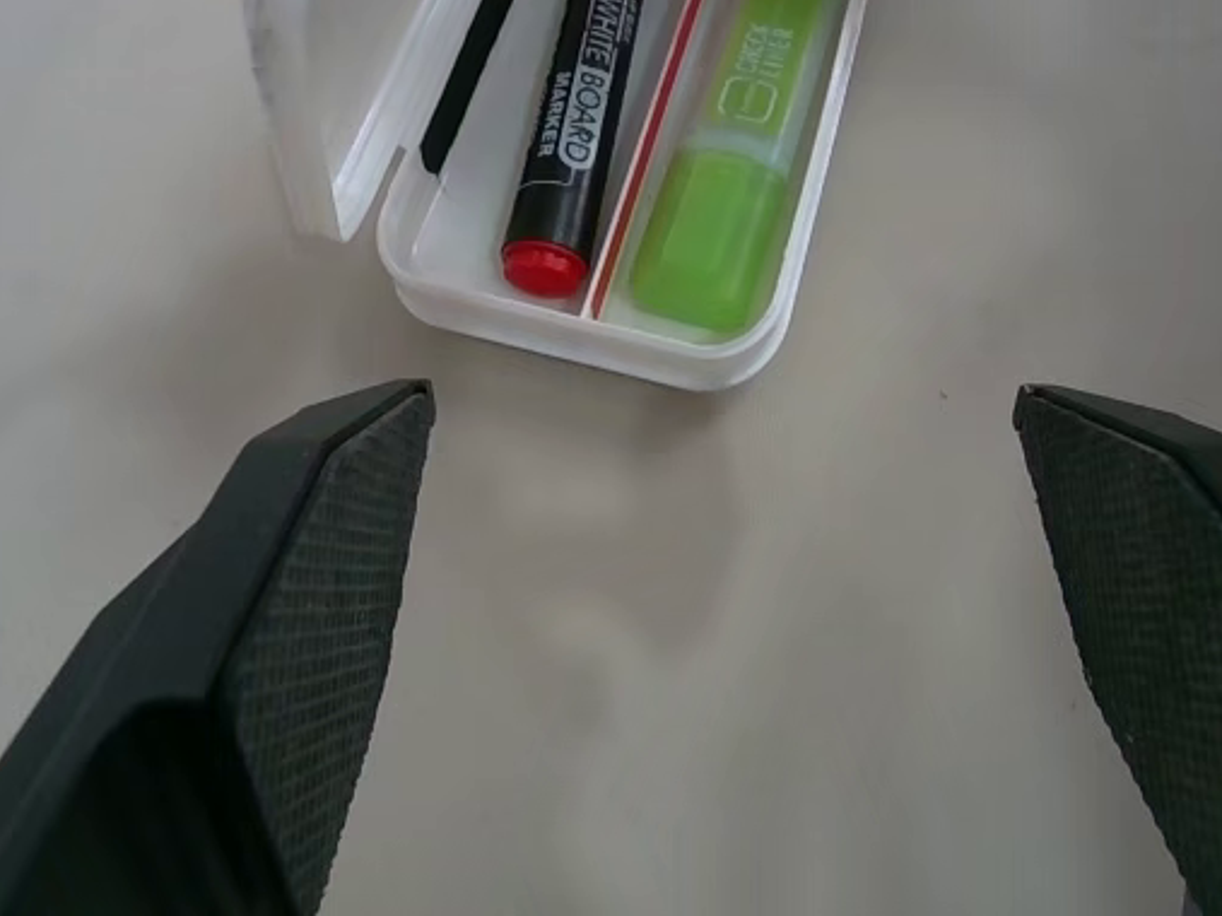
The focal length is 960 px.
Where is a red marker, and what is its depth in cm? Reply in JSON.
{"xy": [553, 230], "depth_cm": 18.4}
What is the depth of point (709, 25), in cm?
22.5
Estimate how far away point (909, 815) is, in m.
0.16
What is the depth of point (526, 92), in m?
0.22
